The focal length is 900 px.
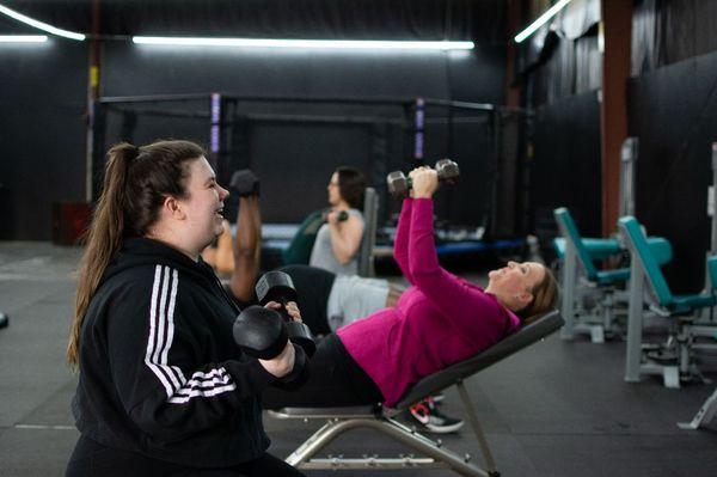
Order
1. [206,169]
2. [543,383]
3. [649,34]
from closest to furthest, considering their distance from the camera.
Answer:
[206,169] < [543,383] < [649,34]

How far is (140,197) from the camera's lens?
1569 mm

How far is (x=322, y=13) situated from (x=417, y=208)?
920 cm

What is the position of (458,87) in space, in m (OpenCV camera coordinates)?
(1.45, -2.19, 13.10)

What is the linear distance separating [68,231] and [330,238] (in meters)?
8.72

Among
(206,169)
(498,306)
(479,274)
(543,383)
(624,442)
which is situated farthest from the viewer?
(479,274)

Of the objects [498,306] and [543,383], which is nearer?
[498,306]

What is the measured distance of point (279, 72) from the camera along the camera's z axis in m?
13.1

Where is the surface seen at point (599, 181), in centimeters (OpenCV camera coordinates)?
(240, -57, 897)

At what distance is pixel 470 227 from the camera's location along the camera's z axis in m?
11.5

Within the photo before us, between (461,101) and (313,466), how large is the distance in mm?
10797

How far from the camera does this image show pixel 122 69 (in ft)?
42.5

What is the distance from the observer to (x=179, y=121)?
12195 mm

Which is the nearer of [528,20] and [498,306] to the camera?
[498,306]

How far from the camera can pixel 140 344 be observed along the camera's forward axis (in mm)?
1423

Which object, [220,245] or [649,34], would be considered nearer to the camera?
[220,245]

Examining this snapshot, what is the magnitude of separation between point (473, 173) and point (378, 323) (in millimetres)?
9673

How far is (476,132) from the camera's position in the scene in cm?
1255

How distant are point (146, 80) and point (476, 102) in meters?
4.80

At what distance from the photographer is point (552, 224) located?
9633 millimetres

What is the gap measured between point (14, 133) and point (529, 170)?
7.24 meters

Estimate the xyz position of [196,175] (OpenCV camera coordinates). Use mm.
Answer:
(-283, -111, 1572)

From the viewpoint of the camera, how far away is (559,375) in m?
4.92
